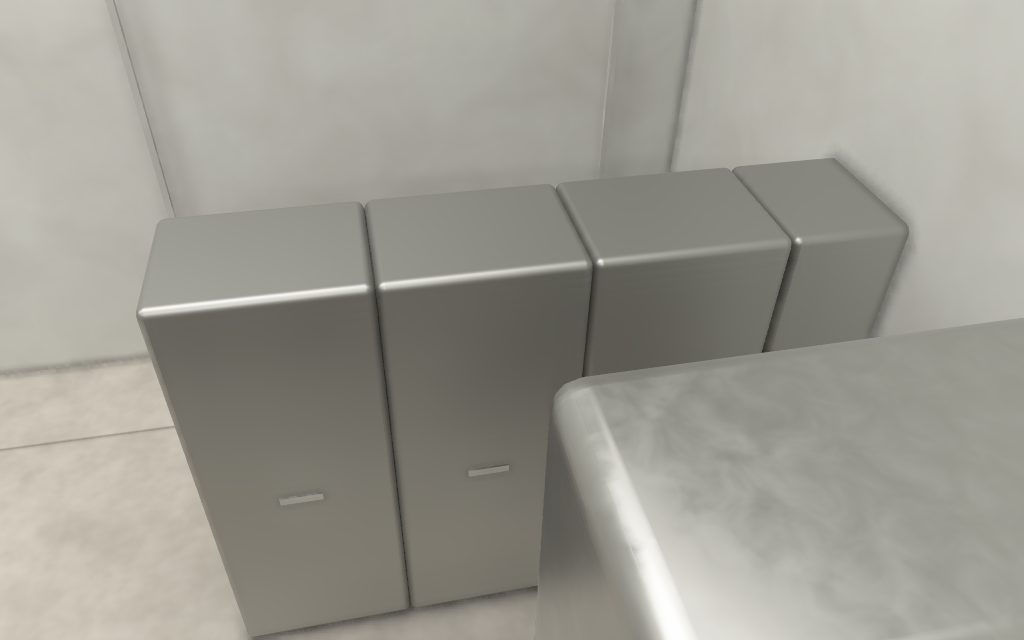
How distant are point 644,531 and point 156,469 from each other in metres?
2.33

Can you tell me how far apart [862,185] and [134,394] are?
8.267 feet

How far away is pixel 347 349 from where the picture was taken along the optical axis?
1.66 metres

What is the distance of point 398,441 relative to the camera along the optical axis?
1.86 metres

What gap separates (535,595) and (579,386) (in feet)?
5.17

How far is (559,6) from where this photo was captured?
260.2cm

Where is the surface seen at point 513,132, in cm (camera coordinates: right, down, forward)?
(0.5, -66.2, 284.6)

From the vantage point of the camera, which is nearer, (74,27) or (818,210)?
(818,210)

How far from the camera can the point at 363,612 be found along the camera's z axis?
225.4cm

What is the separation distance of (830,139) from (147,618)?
2254mm

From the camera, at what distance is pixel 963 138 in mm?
1599

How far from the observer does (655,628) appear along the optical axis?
71.2cm

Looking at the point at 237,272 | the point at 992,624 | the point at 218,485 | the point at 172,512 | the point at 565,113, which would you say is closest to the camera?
the point at 992,624

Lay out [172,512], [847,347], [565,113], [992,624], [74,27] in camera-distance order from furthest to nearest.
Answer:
[565,113]
[172,512]
[74,27]
[847,347]
[992,624]

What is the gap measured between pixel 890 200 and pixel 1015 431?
3.519 feet

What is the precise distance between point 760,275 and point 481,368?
0.65 meters

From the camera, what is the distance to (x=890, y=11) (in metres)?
1.76

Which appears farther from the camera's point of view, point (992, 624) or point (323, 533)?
point (323, 533)

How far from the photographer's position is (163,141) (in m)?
2.60

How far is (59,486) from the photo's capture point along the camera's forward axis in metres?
2.62

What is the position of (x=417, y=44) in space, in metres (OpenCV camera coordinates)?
(-0.303, -0.882, 2.582)

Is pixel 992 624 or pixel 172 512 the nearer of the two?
pixel 992 624

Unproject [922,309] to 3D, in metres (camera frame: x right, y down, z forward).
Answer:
(0.904, -0.023, 1.776)
